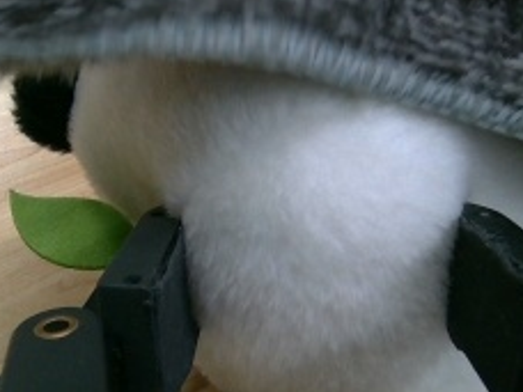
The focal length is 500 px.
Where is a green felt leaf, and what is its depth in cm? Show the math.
Position in the image: (74, 228)
Edge pixels: (63, 264), (72, 198)
Size in the image = sqrt((72 - 63)^2 + (264 - 198)^2) = 67 px
True size ≈ 2.2 cm
Depth = focal length * true size / size in the image = 500 * 2.2 / 67 = 16.4 cm
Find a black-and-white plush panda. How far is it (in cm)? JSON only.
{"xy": [317, 179], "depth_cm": 7.7}
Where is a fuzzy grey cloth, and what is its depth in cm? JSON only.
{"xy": [427, 30], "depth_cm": 8.0}
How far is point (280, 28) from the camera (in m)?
0.072
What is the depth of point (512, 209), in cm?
9.5
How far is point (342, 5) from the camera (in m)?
0.074
